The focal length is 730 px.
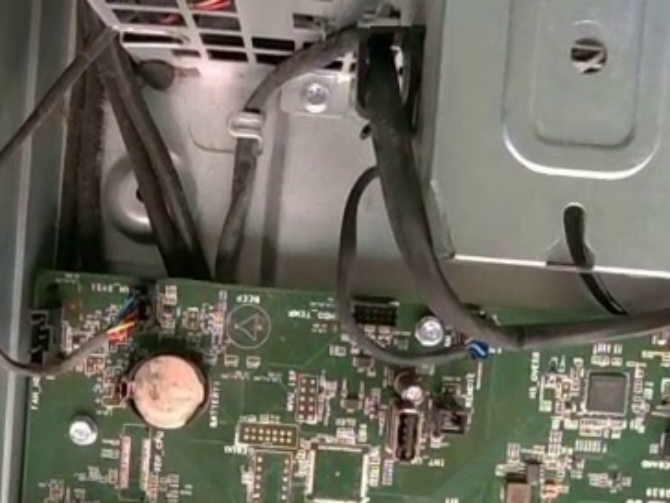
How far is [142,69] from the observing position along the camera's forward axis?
21.5 centimetres

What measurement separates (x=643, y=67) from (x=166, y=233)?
13.5 cm

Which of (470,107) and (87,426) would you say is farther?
(87,426)

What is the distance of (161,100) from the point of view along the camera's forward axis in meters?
0.222

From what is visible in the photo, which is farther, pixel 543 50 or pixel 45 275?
pixel 45 275

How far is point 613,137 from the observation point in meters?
0.124

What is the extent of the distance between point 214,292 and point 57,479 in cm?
6.9

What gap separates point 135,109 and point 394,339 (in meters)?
0.098

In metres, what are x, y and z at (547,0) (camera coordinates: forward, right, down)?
(0.124, 0.035, -0.041)

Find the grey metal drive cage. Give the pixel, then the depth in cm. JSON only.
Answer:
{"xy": [588, 52], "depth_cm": 12.4}

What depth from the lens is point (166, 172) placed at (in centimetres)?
21.0

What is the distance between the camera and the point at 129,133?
8.24 inches

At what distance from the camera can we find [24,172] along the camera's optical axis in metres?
0.191

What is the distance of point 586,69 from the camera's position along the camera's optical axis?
0.407 ft

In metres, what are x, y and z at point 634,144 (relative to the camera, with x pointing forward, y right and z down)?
(0.124, 0.050, -0.018)

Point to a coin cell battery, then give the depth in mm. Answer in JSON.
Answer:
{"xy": [166, 386], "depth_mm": 195}

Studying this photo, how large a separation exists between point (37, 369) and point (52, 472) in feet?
0.123

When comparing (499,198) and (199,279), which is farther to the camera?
(199,279)

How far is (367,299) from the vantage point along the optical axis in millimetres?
203
